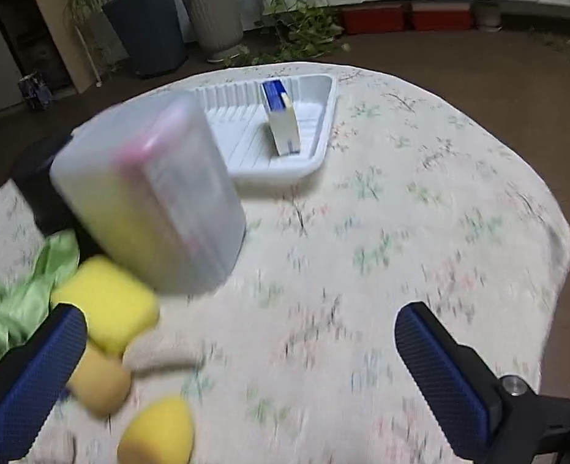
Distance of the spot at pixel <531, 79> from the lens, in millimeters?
1254 mm
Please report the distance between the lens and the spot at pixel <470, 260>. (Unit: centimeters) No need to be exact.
25 cm
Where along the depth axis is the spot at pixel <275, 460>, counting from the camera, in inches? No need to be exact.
7 in
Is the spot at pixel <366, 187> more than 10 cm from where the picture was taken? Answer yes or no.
yes
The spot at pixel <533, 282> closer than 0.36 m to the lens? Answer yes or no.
yes
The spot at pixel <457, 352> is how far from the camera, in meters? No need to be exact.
0.08 m
